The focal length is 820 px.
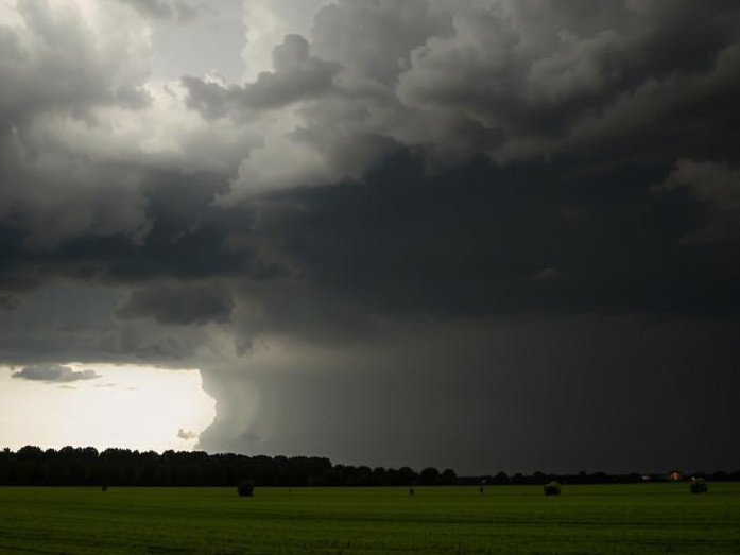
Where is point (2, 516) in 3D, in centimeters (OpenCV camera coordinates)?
(-2736, 1779, 6058)

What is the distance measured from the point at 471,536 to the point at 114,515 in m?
34.3

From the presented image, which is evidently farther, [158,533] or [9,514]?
[9,514]

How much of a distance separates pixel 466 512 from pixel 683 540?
94.9 feet

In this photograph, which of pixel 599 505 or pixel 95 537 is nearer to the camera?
pixel 95 537

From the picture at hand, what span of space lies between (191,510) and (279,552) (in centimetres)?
3973

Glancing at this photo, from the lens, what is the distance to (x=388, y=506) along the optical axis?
75.0m

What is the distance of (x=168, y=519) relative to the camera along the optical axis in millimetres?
57083

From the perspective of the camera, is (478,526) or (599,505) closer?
(478,526)

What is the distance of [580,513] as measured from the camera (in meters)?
59.5

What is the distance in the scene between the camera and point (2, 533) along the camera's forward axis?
44604 mm

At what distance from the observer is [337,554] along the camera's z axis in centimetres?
3192

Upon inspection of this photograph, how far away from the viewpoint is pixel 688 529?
42880mm

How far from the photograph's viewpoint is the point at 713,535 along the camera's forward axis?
38.8 metres

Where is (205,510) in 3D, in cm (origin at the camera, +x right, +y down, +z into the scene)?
(-1407, 1996, 6984)

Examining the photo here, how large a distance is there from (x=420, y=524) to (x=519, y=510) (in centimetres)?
1783

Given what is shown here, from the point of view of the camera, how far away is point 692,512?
57577mm

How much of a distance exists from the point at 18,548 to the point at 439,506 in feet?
148

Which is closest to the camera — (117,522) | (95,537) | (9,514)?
(95,537)

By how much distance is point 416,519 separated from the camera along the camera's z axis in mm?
54749

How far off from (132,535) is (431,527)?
16478mm

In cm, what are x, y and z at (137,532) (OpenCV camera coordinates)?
(-1276, 1398, 4476)

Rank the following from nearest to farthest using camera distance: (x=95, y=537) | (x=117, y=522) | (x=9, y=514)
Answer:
1. (x=95, y=537)
2. (x=117, y=522)
3. (x=9, y=514)
